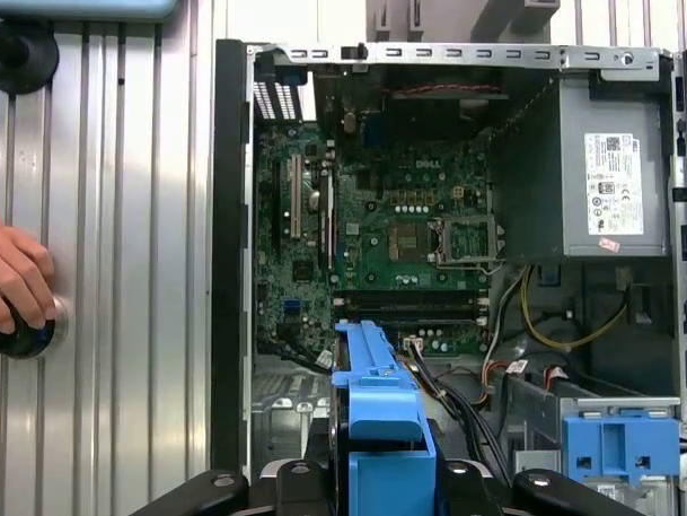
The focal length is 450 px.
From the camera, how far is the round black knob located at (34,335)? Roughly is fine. 17 inches
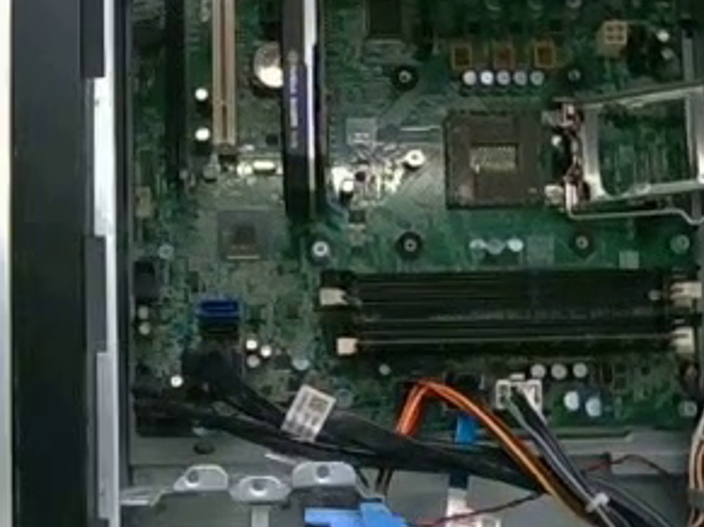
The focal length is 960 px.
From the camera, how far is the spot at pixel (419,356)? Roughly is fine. 16 inches
